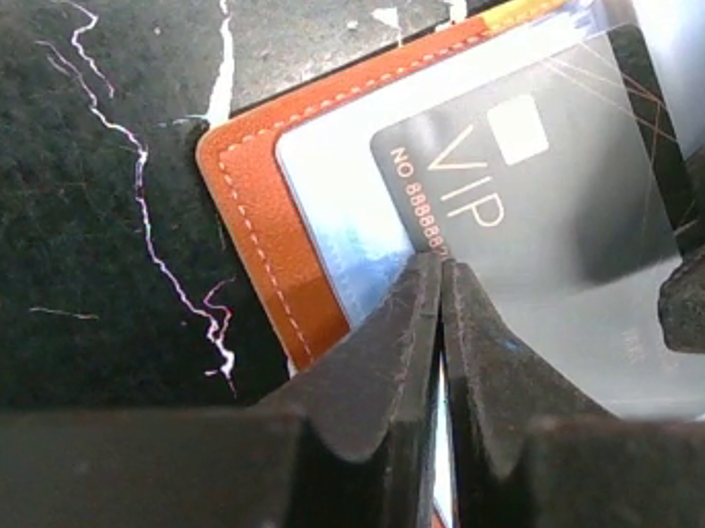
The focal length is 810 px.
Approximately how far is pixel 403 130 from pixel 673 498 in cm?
11.5

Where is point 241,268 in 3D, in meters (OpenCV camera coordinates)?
(-0.019, 0.000, 0.148)

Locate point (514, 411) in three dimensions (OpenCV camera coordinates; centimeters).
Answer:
(1.6, 1.4, 7.9)

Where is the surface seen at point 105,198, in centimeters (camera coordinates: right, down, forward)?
(-4.0, -1.1, 13.7)

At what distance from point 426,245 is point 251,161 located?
35 millimetres

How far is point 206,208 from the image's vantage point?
14.3cm

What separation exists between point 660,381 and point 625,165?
0.050 meters

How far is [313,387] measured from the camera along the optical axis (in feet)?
0.290

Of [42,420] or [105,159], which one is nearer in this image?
[42,420]

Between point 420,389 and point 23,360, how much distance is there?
0.080 metres

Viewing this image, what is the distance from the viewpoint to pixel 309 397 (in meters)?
0.086

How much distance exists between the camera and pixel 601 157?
5.87 inches

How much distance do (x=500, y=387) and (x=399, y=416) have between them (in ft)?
0.045

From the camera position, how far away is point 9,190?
13.2 cm

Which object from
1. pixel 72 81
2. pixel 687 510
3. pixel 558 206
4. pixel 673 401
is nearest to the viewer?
pixel 687 510

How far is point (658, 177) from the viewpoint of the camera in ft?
0.499

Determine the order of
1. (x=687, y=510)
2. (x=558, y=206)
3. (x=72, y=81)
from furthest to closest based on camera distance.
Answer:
1. (x=558, y=206)
2. (x=72, y=81)
3. (x=687, y=510)

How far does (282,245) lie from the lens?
0.144 m

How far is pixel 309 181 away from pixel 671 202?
0.236 feet

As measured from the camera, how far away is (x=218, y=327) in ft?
0.493

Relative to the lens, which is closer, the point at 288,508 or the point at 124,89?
the point at 288,508

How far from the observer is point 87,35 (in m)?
0.128
